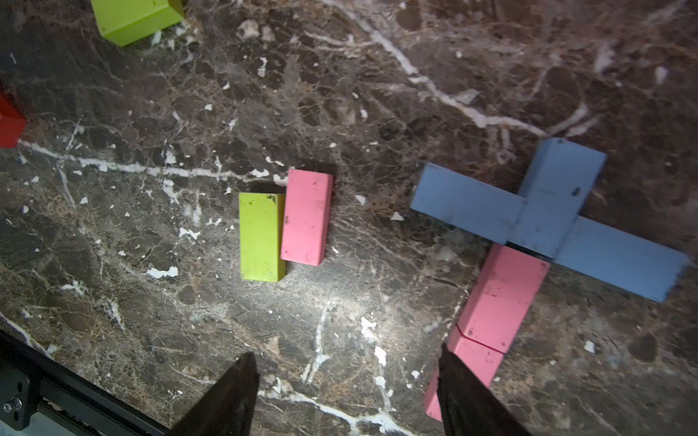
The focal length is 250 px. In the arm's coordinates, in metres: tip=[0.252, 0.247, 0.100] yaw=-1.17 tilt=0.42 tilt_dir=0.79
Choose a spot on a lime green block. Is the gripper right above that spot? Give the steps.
Lime green block: pixel (129, 20)
Going straight down, the gripper lands at: (366, 287)
Gap right in the image ~ -0.164 m
Gap up in the image ~ 0.176 m
Image right, in the arm's axes = (cos(yaw), sin(yaw)) = (cos(-1.17), sin(-1.17)) = (0.390, -0.921)
Image up, in the arm's axes = (-sin(yaw), cos(yaw)) = (0.921, 0.390)
Move = gap right * image right + gap up * image up = -0.164 * (0.390, -0.921) + 0.176 * (0.921, 0.390) = (0.098, 0.220) m
Goal = tip + move = (0.252, 0.247) + (0.098, 0.220) = (0.350, 0.467) m
Distance to move = sqrt(0.098**2 + 0.220**2) = 0.241 m
Lined up (within 0.02 m)? 0.241 >= 0.02, so no
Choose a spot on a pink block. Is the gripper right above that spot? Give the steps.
Pink block: pixel (309, 193)
Going straight down, the gripper lands at: (366, 287)
Gap right in the image ~ -0.037 m
Gap up in the image ~ 0.064 m
Image right, in the arm's axes = (cos(yaw), sin(yaw)) = (cos(-1.17), sin(-1.17)) = (0.390, -0.921)
Image up, in the arm's axes = (-sin(yaw), cos(yaw)) = (0.921, 0.390)
Move = gap right * image right + gap up * image up = -0.037 * (0.390, -0.921) + 0.064 * (0.921, 0.390) = (0.045, 0.059) m
Goal = tip + move = (0.252, 0.247) + (0.045, 0.059) = (0.297, 0.306) m
Distance to move = sqrt(0.045**2 + 0.059**2) = 0.074 m
Lined up (within 0.02 m)? 0.074 >= 0.02, so no
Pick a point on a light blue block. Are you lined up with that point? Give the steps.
Light blue block: pixel (476, 206)
Going straight down, the gripper lands at: (366, 287)
Gap right in the image ~ 0.068 m
Gap up in the image ~ 0.056 m
Image right, in the arm's axes = (cos(yaw), sin(yaw)) = (cos(-1.17), sin(-1.17)) = (0.390, -0.921)
Image up, in the arm's axes = (-sin(yaw), cos(yaw)) = (0.921, 0.390)
Move = gap right * image right + gap up * image up = 0.068 * (0.390, -0.921) + 0.056 * (0.921, 0.390) = (0.078, -0.041) m
Goal = tip + move = (0.252, 0.247) + (0.078, -0.041) = (0.330, 0.206) m
Distance to move = sqrt(0.078**2 + (-0.041)**2) = 0.088 m
Lined up (within 0.02 m)? 0.088 >= 0.02, so no
